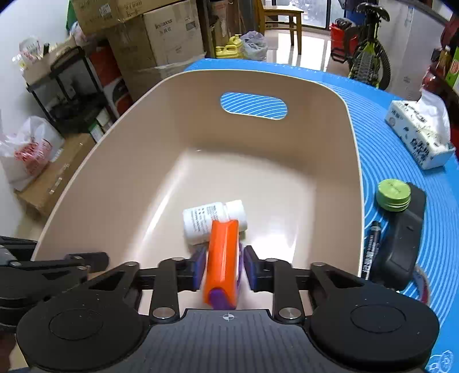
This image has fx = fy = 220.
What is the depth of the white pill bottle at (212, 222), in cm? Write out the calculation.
Real size ≈ 6.1 cm
Endpoints: (183, 229), (246, 214)
Size in pixels = √((246 − 183)² + (229 − 214)²) = 65 px
Depth = focal length × real size / size in pixels = 220 × 6.1 / 65 = 20.6 cm
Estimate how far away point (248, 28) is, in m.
1.462
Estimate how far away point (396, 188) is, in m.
0.213
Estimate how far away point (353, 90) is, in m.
0.375
